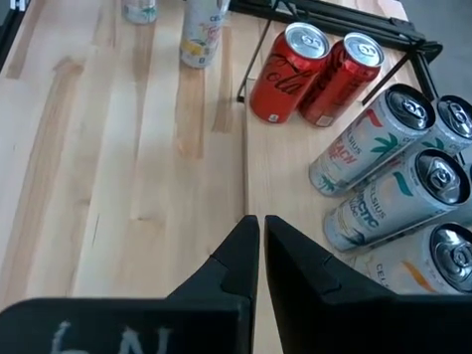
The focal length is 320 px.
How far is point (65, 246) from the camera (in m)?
0.352
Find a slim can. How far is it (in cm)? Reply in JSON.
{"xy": [395, 119], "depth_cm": 29.3}
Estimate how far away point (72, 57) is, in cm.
46.7
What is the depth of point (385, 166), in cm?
33.7
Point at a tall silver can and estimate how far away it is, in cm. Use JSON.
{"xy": [420, 190], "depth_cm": 26.5}
